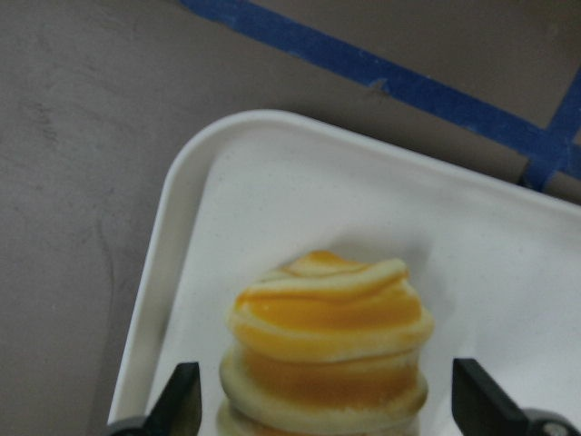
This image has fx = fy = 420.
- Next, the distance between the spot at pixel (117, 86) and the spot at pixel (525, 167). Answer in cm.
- around 13.9 centimetres
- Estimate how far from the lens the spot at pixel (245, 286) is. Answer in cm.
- around 15.2 centimetres
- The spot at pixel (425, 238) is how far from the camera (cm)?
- around 14.5 centimetres
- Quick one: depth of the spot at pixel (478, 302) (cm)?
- around 14.9 centimetres
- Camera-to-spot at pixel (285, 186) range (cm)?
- around 14.3 centimetres
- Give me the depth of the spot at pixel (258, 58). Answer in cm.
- around 13.6 centimetres
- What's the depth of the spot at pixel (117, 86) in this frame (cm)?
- around 14.0 centimetres
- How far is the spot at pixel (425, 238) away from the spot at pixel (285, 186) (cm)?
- around 5.1 centimetres
